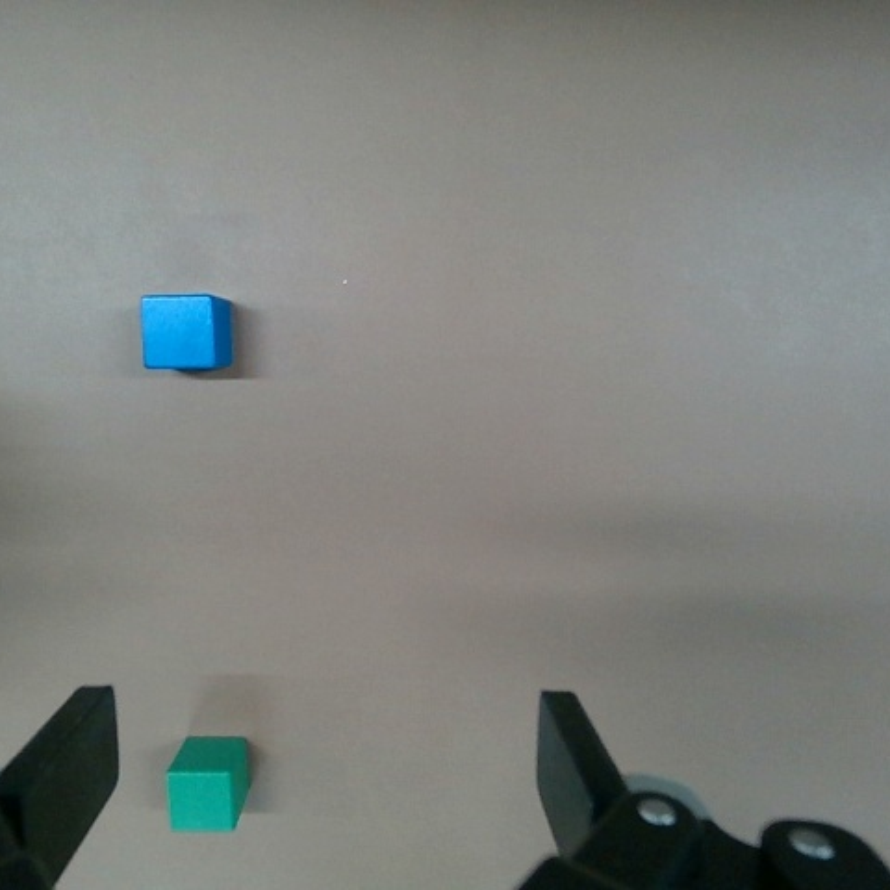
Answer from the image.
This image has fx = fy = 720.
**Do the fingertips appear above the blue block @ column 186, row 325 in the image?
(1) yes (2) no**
2

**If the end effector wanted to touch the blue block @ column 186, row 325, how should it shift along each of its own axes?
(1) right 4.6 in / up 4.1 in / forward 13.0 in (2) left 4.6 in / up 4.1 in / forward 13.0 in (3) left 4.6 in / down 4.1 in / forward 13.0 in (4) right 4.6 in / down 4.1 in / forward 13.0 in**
2

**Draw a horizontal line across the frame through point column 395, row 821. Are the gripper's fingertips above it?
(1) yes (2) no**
1

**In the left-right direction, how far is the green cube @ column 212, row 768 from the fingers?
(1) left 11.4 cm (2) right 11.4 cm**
1

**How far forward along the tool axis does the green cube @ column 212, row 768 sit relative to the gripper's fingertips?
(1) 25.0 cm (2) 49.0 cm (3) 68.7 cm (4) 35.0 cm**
4

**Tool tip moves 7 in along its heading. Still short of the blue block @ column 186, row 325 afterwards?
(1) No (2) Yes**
2

